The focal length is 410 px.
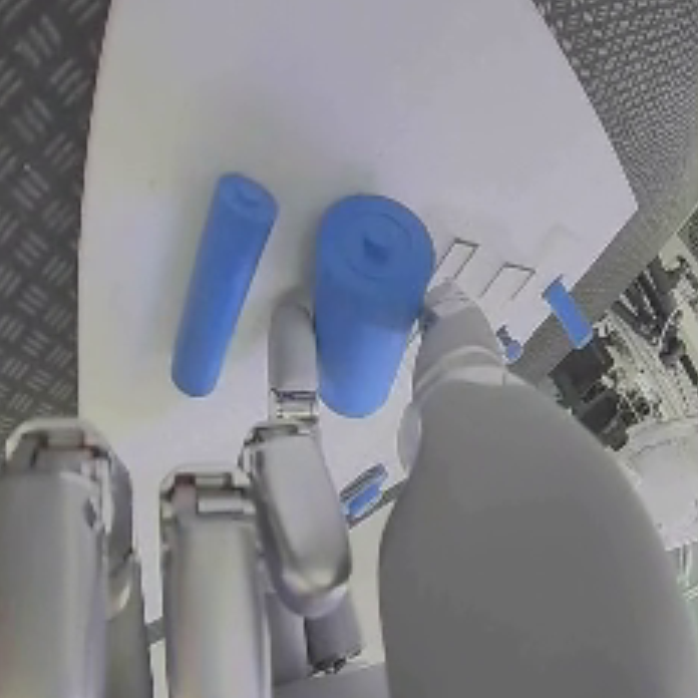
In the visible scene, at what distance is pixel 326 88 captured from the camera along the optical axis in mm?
89

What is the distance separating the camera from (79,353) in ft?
0.32

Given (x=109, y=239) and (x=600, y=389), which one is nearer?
(x=109, y=239)

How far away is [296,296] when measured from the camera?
130mm

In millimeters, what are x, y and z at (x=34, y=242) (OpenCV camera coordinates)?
(-67, -21, 72)

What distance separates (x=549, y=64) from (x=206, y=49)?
0.372 feet

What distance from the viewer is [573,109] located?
0.479 feet

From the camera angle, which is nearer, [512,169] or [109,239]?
[109,239]

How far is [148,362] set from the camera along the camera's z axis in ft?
0.37

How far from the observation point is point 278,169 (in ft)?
0.32

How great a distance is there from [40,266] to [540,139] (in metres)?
0.17

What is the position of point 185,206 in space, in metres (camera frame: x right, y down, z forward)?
(-0.038, -0.027, 0.089)

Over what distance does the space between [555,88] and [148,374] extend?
0.527 feet

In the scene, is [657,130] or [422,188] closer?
[422,188]

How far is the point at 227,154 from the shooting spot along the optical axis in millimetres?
87

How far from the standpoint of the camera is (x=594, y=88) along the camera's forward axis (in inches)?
5.67
